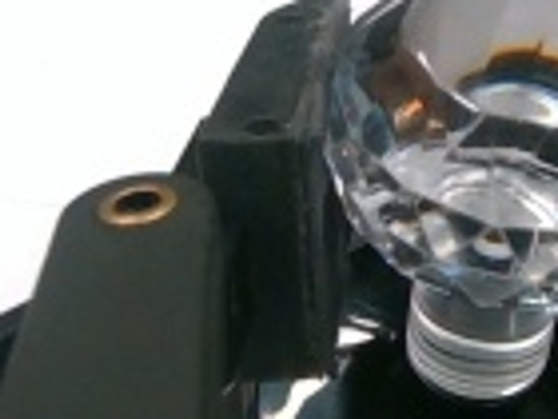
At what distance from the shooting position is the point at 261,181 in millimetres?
78

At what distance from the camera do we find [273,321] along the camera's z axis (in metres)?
0.084

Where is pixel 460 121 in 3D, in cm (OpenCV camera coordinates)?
(1.6, -0.8, 7.7)

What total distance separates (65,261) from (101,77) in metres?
0.259

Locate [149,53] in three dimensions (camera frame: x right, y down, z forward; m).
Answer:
(-0.046, -0.058, 0.329)

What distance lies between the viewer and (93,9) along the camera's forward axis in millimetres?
350

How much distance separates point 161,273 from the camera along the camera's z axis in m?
0.069

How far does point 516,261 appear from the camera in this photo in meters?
0.073

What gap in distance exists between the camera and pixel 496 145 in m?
0.075

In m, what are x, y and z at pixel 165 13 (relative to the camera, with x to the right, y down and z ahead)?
(-0.043, -0.076, 0.345)

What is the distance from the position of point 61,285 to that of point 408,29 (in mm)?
40

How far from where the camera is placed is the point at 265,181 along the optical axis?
78 mm

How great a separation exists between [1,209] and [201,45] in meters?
0.093

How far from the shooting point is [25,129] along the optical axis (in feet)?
1.006

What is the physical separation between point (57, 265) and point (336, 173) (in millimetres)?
27

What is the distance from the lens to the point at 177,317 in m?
0.064

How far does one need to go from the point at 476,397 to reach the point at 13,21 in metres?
0.292

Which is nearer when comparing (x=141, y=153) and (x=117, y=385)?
(x=117, y=385)

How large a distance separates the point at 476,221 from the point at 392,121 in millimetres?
13
